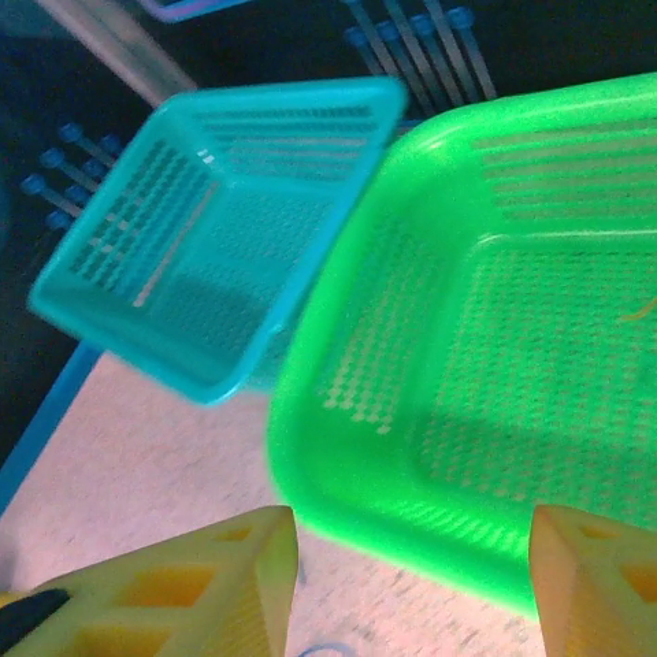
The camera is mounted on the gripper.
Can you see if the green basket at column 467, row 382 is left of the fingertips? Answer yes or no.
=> No.
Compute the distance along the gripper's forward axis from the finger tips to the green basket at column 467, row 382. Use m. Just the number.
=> 0.240
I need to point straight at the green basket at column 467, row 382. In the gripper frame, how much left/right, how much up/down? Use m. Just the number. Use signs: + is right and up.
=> [0.040, -0.116]
